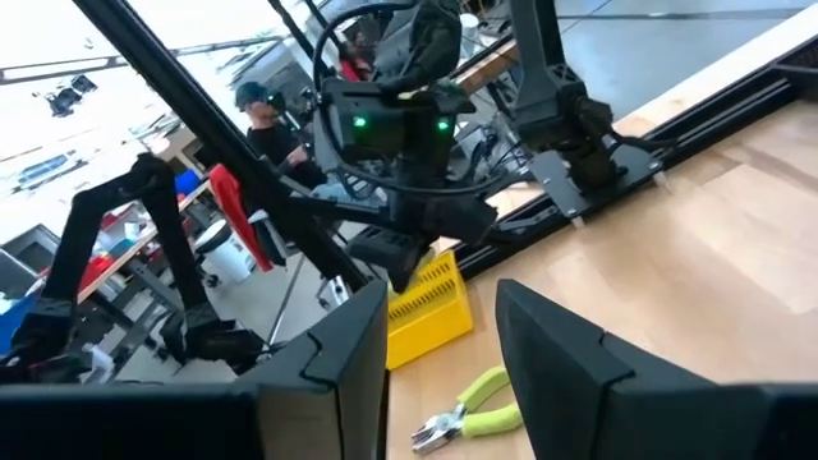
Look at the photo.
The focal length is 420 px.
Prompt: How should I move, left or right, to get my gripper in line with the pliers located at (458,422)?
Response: Right, no doubt.

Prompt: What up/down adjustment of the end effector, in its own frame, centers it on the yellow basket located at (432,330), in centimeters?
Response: It's 23.5 cm down in the gripper's frame.

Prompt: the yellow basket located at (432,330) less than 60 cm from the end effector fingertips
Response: yes

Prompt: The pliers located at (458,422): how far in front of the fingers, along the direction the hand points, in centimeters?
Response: About 20.6 cm along the axis.

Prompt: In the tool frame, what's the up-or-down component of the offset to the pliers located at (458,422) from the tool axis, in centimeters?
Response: You need 25.5 cm down.

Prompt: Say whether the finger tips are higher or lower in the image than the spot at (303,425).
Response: The finger tips are higher in the image.

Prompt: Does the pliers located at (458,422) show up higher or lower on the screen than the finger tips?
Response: The pliers located at (458,422) is lower in the picture.

